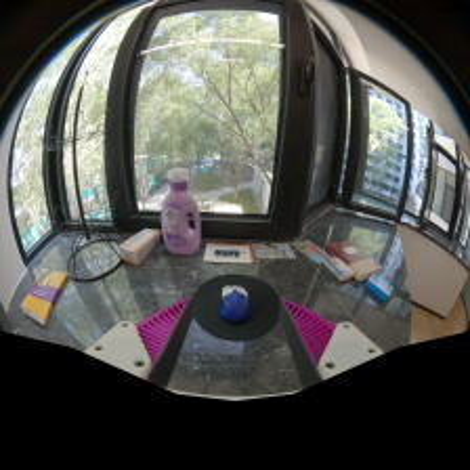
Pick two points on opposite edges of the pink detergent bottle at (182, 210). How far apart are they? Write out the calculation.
Real size ≈ 11.0 cm
Edges: (162, 210), (198, 210)
Size in the image = 198 − 162 = 36 px
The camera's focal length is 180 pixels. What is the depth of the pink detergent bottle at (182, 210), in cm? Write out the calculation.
Distance from the camera = focal length × real size ÷ size in the image = 180 × 11.0 ÷ 36 = 55.0 cm
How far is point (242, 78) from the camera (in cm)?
46.6
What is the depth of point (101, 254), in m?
0.537
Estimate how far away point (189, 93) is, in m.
0.486
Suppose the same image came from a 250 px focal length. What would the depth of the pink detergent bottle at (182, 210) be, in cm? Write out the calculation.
Distance from the camera = focal length × real size ÷ size in the image = 250 × 11.0 ÷ 36 = 76.4 cm
